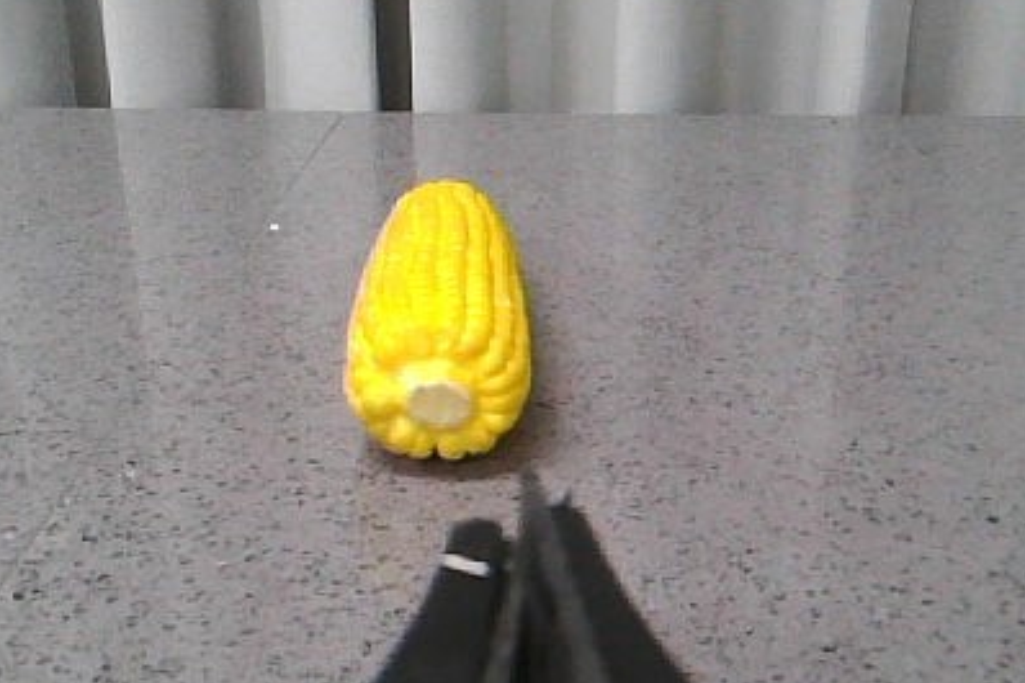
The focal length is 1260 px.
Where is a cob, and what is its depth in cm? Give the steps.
Location: (439, 372)
Edge pixels: (351, 319), (526, 319)
Size in the image = 526 - 351 = 175 px
Physical size ≈ 4.8 cm
Distance from the camera = focal length × physical size / size in the image = 1260 × 4.8 / 175 = 34.6 cm
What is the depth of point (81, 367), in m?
0.406
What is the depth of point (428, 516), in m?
0.322
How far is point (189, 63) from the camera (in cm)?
73.8
